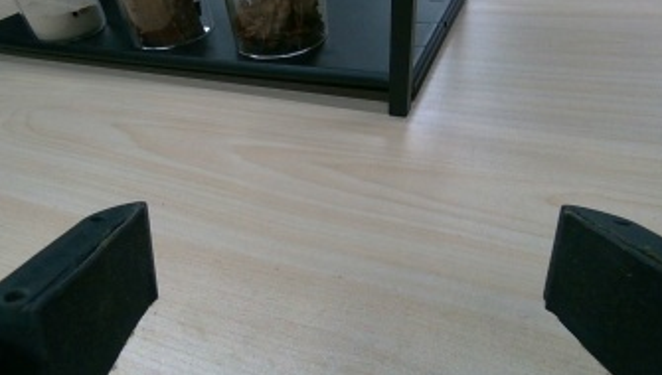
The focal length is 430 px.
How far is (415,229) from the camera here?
171mm

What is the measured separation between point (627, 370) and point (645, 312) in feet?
0.04

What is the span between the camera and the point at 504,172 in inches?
7.66

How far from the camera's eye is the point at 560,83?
250mm

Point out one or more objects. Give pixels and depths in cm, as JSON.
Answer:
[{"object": "rack post", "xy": [400, 32], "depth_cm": 20.5}]

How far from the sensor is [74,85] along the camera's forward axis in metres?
0.29

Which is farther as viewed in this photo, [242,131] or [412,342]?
[242,131]

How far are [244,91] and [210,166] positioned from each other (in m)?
0.08

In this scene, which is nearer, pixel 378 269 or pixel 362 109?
pixel 378 269

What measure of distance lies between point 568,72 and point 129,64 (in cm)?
29.2

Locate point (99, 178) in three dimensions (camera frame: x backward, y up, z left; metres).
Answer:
(-0.209, 0.004, 0.116)

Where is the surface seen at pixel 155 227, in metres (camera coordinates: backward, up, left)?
(-0.180, -0.017, 0.076)

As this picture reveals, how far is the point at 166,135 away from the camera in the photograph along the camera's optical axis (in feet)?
0.78

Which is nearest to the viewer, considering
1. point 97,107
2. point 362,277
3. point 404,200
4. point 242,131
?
point 362,277

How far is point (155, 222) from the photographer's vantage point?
0.18 metres

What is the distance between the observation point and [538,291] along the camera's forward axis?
0.15 metres

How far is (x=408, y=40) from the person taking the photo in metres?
0.21

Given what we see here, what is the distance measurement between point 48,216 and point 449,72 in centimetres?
23.4
